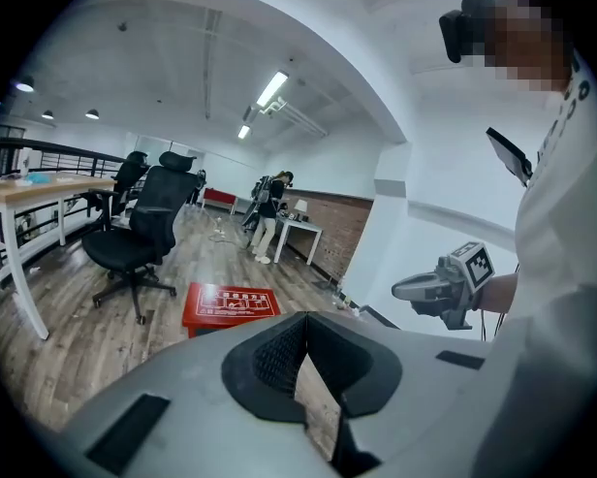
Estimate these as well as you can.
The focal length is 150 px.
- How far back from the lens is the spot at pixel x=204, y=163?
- ~4.88 metres.
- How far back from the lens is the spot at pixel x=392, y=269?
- ~1.59 metres.
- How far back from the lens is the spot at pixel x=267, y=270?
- ~2.10 metres.
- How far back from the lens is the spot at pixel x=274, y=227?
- ~2.30 metres.
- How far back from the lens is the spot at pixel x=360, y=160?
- ~2.12 metres.
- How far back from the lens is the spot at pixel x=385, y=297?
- ~1.59 metres.
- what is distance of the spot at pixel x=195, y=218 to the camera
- ~3.29 metres.
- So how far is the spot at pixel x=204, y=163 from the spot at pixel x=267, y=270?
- ~5.48 metres.
